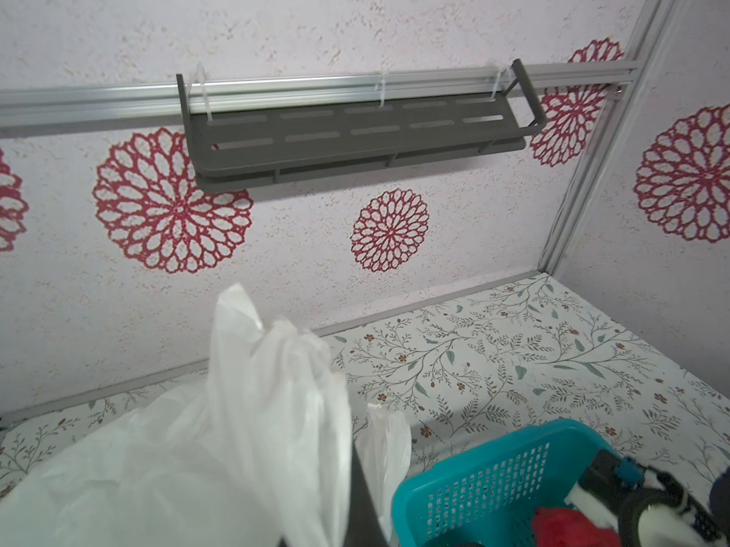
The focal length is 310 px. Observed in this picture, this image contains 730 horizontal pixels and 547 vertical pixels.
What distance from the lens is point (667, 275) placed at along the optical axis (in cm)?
66.7

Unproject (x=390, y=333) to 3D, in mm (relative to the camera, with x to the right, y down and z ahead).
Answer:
(45, 114, 646)

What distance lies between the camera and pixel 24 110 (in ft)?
0.978

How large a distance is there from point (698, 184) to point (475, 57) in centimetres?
44.5

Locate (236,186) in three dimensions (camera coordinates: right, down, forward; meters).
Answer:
(-0.154, -0.096, 0.358)

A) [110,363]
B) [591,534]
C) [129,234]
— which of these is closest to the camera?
[591,534]

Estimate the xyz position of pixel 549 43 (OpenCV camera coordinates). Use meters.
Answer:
(0.298, -0.354, 0.547)

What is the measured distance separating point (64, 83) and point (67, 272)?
0.239 meters

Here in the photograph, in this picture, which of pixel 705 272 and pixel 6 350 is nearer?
pixel 6 350

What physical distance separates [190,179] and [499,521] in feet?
1.913

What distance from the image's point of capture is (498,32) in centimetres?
50.0

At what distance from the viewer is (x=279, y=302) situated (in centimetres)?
59.9

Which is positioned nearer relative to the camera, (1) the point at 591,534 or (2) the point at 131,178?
(1) the point at 591,534

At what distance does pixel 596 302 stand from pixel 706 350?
18.8 cm

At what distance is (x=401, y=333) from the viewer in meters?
0.648

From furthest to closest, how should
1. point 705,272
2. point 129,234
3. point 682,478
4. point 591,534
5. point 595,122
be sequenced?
point 595,122 → point 705,272 → point 682,478 → point 129,234 → point 591,534

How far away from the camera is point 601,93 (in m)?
0.651

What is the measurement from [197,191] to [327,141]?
0.669 feet

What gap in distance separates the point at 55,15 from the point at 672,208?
956mm

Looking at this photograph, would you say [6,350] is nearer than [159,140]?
No

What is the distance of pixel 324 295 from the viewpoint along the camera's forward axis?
640mm

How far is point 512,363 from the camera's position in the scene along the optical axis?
1.979ft

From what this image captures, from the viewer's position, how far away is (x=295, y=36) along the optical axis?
0.389m
